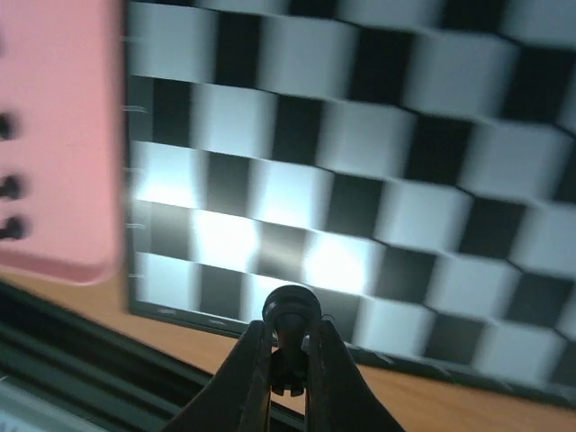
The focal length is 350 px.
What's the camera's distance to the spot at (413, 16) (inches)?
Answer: ~5.6 inches.
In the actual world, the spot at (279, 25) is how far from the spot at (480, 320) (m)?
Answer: ~0.172 meters.
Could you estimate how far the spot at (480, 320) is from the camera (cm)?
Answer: ~17.8 centimeters.
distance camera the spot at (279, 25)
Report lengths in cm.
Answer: ~15.4 centimeters.
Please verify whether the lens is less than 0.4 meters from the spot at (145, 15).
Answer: Yes.
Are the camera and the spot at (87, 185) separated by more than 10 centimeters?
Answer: Yes.
